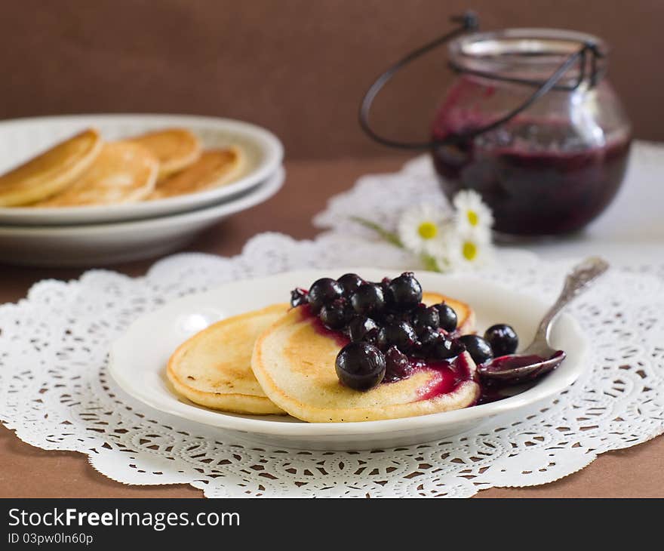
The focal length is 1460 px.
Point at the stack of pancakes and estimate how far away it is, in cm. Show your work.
Position in the image: (298, 370)
Edge pixels: (169, 361), (477, 386)
Size in pixels = √((477 - 169)² + (386 - 361)²) = 309 px
Actual size ≈ 11.0 cm
Distance = focal length · actual size / size in pixels = 1460 · 11.0 / 309 = 52.0 cm
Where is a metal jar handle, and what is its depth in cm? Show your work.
Position in the image: (472, 133)
Edge pixels: (361, 109), (601, 54)
Size in pixels = √((601 - 361)² + (109 - 54)²) = 246 px
Actual size ≈ 11.9 cm
Distance = focal length · actual size / size in pixels = 1460 · 11.9 / 246 = 70.6 cm
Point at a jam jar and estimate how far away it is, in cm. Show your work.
Position in the image: (525, 126)
Edge pixels: (423, 47), (613, 196)
Size in pixels = √((613 - 423)² + (196 - 47)²) = 241 px
Actual size ≈ 11.6 cm
Distance = focal length · actual size / size in pixels = 1460 · 11.6 / 241 = 70.3 cm
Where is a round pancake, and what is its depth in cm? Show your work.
Position in the image: (319, 384)
Edge pixels: (251, 361), (475, 400)
Size in pixels = √((475 - 251)² + (400 - 361)²) = 227 px
Actual size ≈ 7.9 cm
Distance = focal length · actual size / size in pixels = 1460 · 7.9 / 227 = 50.8 cm
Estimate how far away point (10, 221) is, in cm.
67.1
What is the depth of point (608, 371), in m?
0.570
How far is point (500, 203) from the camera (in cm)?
70.6
